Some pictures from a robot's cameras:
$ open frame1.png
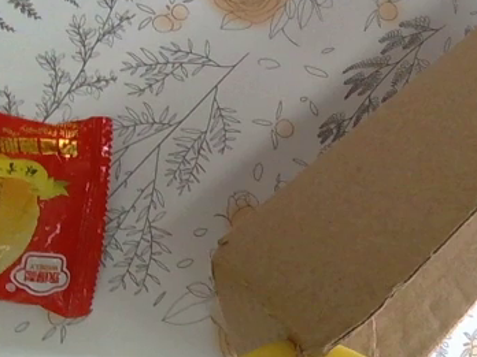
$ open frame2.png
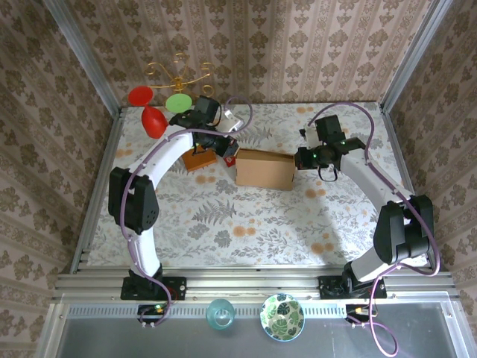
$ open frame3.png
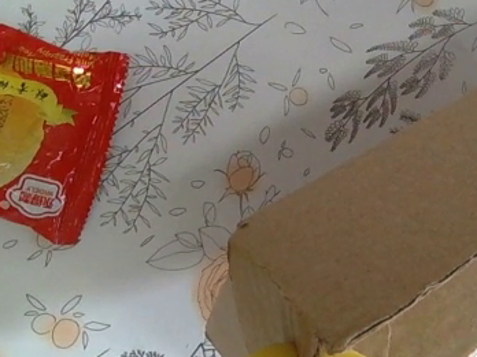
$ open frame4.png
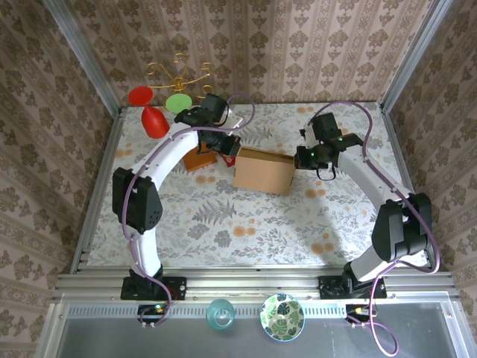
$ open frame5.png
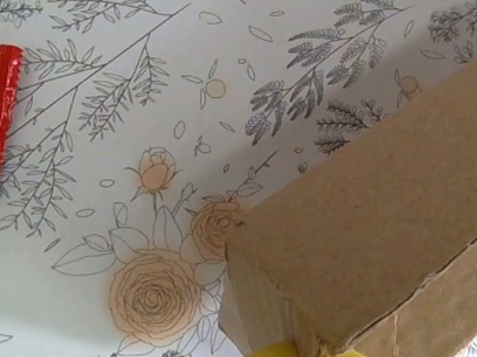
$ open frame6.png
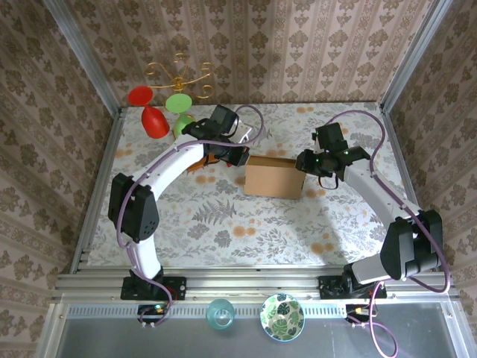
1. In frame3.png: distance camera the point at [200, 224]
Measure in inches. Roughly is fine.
roughly 10 in
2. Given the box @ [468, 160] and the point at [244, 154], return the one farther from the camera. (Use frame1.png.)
the point at [244, 154]
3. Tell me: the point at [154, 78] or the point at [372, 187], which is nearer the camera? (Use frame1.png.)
the point at [372, 187]
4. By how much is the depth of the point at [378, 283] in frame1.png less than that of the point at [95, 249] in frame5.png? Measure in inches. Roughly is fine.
6 in
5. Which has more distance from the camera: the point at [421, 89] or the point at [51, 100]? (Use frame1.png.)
the point at [51, 100]
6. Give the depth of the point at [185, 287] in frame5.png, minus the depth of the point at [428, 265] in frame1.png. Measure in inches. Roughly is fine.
6 in
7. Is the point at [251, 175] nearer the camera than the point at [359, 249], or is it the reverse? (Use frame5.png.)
the point at [359, 249]
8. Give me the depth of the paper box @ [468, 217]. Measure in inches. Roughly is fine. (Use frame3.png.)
roughly 4 in
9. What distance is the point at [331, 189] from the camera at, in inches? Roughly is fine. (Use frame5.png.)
roughly 4 in
